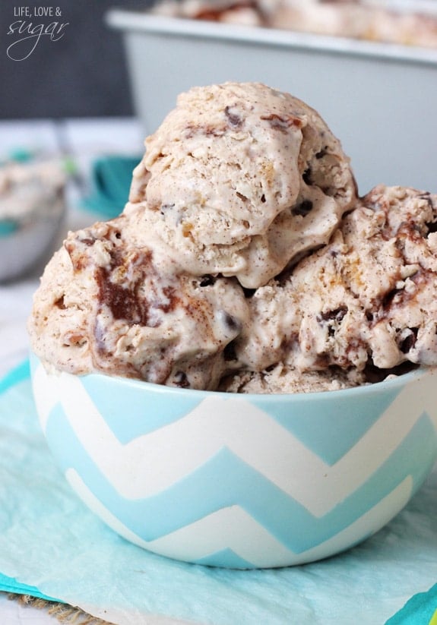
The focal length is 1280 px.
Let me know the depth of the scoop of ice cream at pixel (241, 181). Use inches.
13.7in
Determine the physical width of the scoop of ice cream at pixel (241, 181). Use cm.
6.0cm
